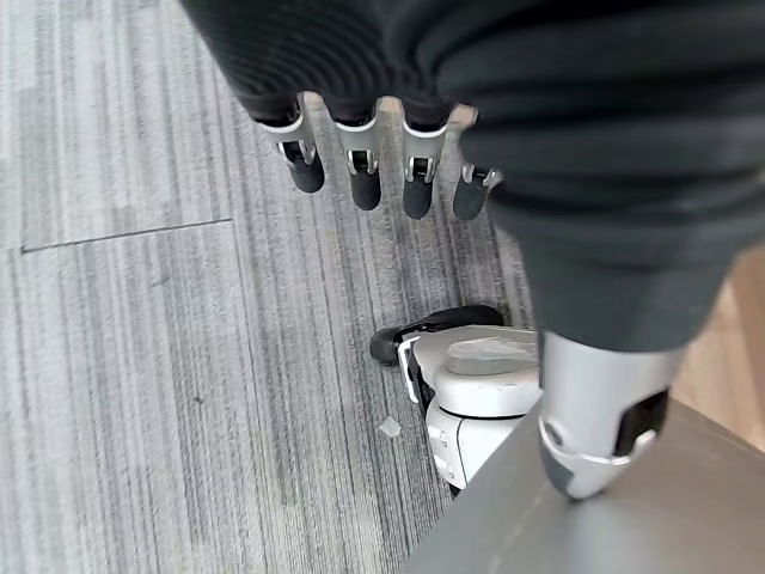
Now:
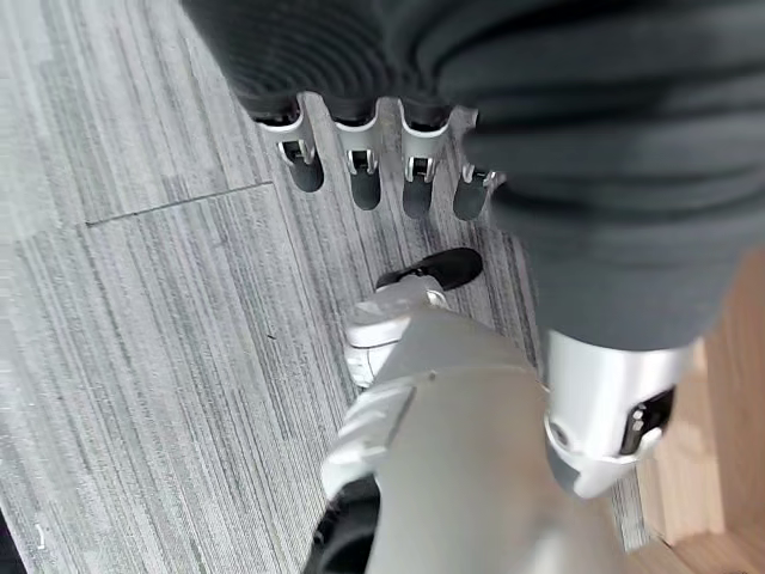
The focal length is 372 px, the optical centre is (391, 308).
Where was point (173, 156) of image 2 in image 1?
[130, 185]
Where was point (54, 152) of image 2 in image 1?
[10, 174]
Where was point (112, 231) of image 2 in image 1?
[46, 259]
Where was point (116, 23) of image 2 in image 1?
[102, 57]
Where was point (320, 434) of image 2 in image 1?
[241, 542]
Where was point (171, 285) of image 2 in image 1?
[95, 325]
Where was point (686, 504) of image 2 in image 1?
out of view
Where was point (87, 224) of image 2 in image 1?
[22, 249]
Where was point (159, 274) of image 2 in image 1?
[85, 312]
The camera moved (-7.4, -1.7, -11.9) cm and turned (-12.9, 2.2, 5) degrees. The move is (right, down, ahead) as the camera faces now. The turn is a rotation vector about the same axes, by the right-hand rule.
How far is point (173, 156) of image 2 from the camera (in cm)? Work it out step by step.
Same point in image 1: (130, 185)
Lens distortion: small
With the camera's turn undone = (130, 185) rotated by (12.9, -2.2, -5) degrees = (64, 106)
Disparity in x = 64 - 173 = -109 px
Pixels from centre = 64 - 391 = -327 px
Depth = (focal length * move right - pixels from centre * move ahead) / disparity = (372 * (-7.4) - (-327) * (-11.9)) / (-109) = (-2752.8 - 3891.3) / (-109) = -6644.1 / (-109) = 61.0 cm
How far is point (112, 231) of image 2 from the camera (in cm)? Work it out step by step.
Same point in image 1: (46, 259)
Lens distortion: small
With the camera's turn undone = (46, 259) rotated by (12.9, -2.2, -5) degrees = (-7, 201)
Disparity in x = -7 - 112 = -119 px
Pixels from centre = -7 - 391 = -398 px
Depth = (focal length * move right - pixels from centre * move ahead) / disparity = (372 * (-7.4) - (-398) * (-11.9)) / (-119) = (-2752.8 - 4736.2) / (-119) = -7489 / (-119) = 62.9 cm
